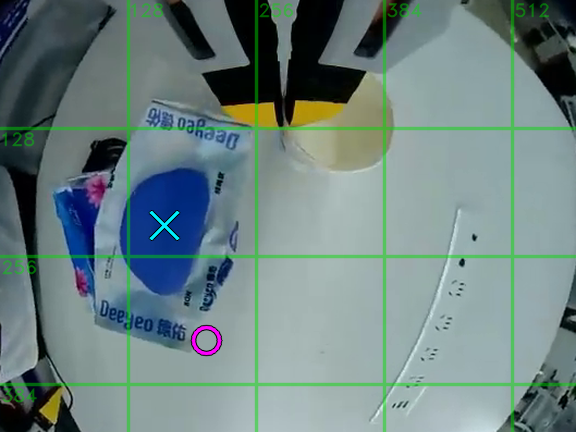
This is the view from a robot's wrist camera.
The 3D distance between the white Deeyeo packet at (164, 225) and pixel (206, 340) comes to 4.7 inches.
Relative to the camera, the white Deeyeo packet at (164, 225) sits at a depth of 6.8 inches.
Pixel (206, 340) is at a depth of 7.6 inches.
